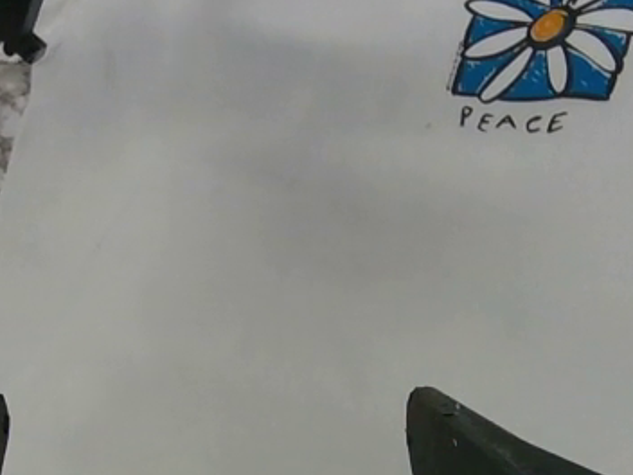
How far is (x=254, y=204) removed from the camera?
15.67 inches

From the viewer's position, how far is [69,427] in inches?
15.98

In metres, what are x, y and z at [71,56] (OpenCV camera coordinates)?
(-0.177, -0.130, 0.505)

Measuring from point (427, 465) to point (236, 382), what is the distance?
0.246 meters

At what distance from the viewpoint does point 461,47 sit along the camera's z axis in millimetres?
375

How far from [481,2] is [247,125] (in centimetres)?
13.8

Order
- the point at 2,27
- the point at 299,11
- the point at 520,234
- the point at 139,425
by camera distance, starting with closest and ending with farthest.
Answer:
the point at 2,27 → the point at 520,234 → the point at 139,425 → the point at 299,11

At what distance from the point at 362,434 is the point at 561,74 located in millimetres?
190

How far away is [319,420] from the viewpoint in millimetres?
343

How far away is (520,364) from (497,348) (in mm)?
12

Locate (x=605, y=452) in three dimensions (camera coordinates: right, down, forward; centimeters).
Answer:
(11.6, 8.7, 29.0)

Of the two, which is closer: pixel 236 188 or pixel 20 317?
pixel 236 188

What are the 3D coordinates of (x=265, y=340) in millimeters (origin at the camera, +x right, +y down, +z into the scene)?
(-27, 55, 369)

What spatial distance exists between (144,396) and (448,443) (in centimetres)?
30.0

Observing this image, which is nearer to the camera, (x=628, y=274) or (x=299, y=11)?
(x=628, y=274)

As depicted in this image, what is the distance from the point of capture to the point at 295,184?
1.283ft

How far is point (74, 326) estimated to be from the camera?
1.402ft

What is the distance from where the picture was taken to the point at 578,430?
0.973 ft

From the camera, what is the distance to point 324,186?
15.08 inches

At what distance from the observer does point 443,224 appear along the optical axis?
1.145 feet

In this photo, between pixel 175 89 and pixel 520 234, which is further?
pixel 175 89

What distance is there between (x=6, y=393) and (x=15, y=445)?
3.6cm

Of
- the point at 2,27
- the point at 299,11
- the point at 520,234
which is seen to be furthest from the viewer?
the point at 299,11
